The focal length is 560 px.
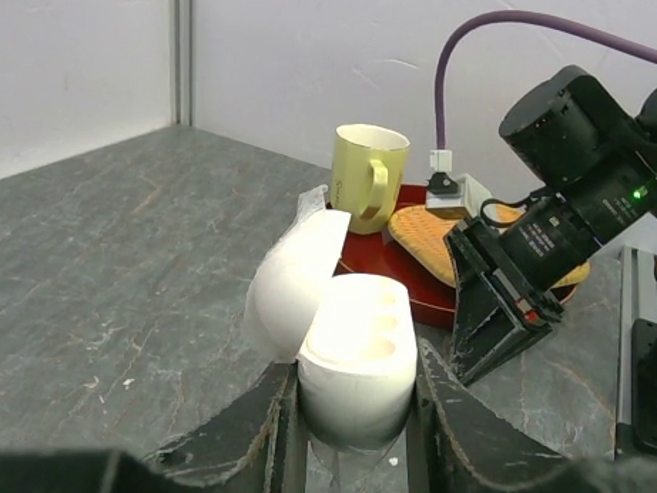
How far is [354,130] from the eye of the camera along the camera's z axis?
650mm

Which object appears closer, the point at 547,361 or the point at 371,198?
the point at 547,361

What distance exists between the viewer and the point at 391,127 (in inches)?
32.54

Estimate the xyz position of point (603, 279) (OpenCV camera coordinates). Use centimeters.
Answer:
(33.6, 4.1, 65.8)

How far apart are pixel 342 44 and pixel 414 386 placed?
771 millimetres

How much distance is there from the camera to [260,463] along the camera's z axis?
0.073 metres

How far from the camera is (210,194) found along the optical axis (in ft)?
2.357

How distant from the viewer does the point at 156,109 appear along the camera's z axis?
93.0 cm

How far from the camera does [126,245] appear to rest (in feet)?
1.927

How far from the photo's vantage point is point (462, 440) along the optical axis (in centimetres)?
8.1

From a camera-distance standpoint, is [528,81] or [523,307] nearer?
[523,307]

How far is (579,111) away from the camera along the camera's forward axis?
35.7 centimetres

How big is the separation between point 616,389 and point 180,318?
15.45 inches

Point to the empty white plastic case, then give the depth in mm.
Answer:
[357, 345], 112 mm

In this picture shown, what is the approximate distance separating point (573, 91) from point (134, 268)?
1.360 feet

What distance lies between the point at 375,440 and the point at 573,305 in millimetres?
554

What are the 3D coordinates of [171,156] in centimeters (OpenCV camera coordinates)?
(-21.9, -12.6, 81.1)

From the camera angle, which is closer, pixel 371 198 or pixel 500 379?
pixel 500 379
